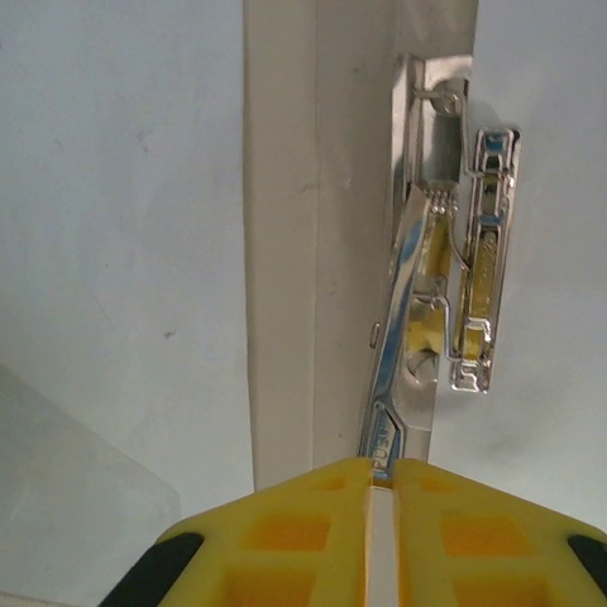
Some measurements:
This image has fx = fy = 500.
Find a metal clip. Give the pixel, then the depth in cm. Format: JSON Answer: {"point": [462, 291], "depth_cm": 13.1}
Locate the open folder with one point. Format: JSON Answer: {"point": [280, 190]}
